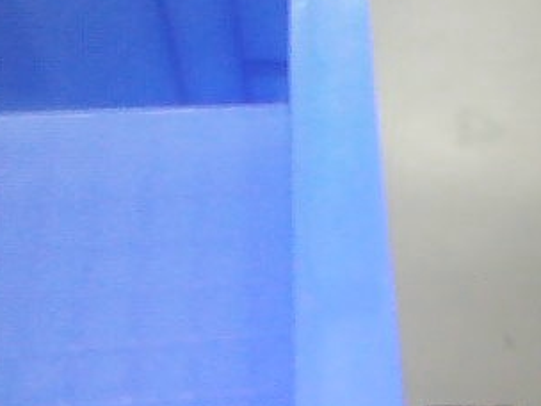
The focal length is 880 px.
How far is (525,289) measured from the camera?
1351 millimetres

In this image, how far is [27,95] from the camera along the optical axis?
31.4cm

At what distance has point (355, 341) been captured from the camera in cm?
11.9

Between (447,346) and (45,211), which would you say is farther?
(447,346)

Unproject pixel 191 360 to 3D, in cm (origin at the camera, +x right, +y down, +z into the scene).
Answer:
(-2.6, 5.2, 29.3)

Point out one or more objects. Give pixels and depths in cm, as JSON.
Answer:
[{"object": "blue bin", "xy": [9, 364], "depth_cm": 29.0}]

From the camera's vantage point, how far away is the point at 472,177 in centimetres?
149.5

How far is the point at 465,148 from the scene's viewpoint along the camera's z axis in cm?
153.4

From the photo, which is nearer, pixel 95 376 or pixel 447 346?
pixel 95 376

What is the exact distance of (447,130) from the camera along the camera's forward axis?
1561 mm

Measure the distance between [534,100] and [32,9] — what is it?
1.422 metres

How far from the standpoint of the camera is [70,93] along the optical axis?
12.31 inches

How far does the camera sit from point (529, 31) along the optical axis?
169.2 cm

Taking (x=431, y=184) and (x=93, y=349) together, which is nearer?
(x=93, y=349)

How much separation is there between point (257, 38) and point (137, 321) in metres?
0.104

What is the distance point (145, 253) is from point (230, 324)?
0.039 meters

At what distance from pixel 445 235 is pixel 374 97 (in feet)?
4.178

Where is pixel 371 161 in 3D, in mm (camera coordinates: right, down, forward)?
(17, -7, 150)
